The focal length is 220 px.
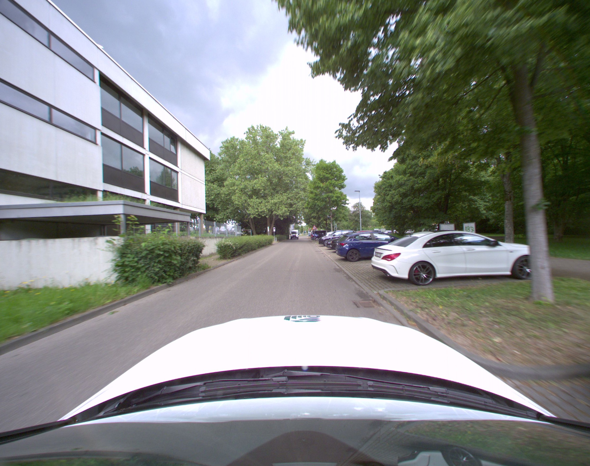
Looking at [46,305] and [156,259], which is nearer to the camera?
[46,305]

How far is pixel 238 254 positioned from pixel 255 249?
16.8 feet

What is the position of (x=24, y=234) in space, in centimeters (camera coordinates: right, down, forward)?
(-891, 10, 715)

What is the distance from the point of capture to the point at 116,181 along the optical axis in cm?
1137

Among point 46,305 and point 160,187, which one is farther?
point 160,187

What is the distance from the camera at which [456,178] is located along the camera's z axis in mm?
21432

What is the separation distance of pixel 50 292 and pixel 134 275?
1.63 metres

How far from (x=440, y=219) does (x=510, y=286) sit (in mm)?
20691

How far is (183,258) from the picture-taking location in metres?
7.33

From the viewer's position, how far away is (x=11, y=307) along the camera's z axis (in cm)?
380

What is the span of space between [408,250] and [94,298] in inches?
295

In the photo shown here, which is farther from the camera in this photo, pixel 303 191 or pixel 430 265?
pixel 303 191

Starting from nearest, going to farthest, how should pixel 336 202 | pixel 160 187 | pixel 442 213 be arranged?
pixel 160 187
pixel 442 213
pixel 336 202

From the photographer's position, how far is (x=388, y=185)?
29216 millimetres

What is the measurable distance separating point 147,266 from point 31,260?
3398 millimetres

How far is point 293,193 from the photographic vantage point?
124 feet

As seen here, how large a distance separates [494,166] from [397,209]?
1685 cm

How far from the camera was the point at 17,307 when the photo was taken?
3.78 metres

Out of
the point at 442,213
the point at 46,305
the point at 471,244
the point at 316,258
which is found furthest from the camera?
the point at 442,213

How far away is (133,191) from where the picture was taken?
12.5 meters

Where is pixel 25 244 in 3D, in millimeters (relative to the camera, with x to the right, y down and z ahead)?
(-7787, 357, 6274)

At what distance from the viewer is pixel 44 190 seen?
33.2 feet

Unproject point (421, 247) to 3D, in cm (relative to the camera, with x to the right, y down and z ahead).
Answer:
(335, 44, 606)
